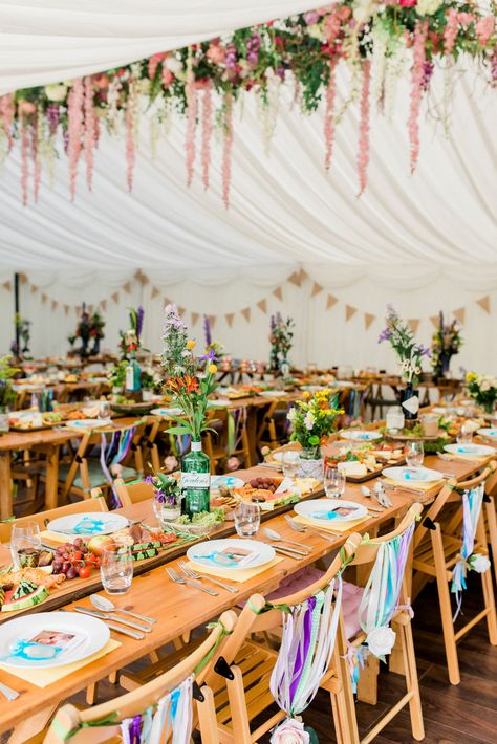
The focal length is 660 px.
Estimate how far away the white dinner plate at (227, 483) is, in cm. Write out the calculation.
Edge pixels: (210, 482), (244, 482)
Physical span: about 14.6 cm
Apparent span = 244 - 210 = 34 px
Depth = focal length * physical span / apparent span = 660 * 14.6 / 34 = 283.4 cm
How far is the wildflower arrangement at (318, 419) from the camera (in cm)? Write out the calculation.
Edge pixels: (316, 390), (316, 458)
Physical span: about 29.9 cm
Apparent span = 458 - 390 = 68 px
Depth = focal length * physical span / apparent span = 660 * 29.9 / 68 = 290.2 cm
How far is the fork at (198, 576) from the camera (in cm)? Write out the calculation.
Edge pixels: (179, 564), (235, 592)
Physical span: about 18.4 cm
Apparent span = sqrt((235 - 179)^2 + (592 - 564)^2) = 63 px
Depth = focal length * physical span / apparent span = 660 * 18.4 / 63 = 192.8 cm
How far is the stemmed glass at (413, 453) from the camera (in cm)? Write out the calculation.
Edge pixels: (414, 440), (414, 467)
Physical span: about 12.7 cm
Apparent span = 467 - 440 = 27 px
Depth = focal length * physical span / apparent span = 660 * 12.7 / 27 = 310.4 cm
